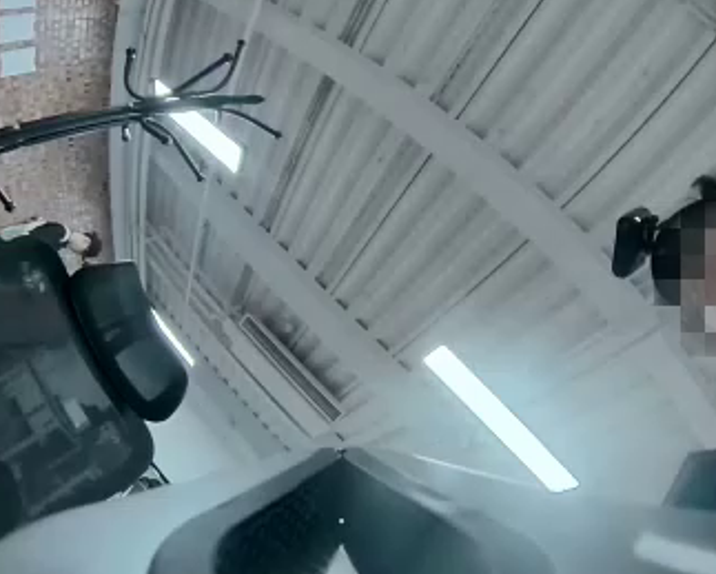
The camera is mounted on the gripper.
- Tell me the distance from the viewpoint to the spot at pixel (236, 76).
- 2.24 meters
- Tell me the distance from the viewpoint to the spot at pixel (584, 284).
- 1.48 meters
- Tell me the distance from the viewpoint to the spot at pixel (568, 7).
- 1.13 meters
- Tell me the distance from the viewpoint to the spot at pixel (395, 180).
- 2.03 meters
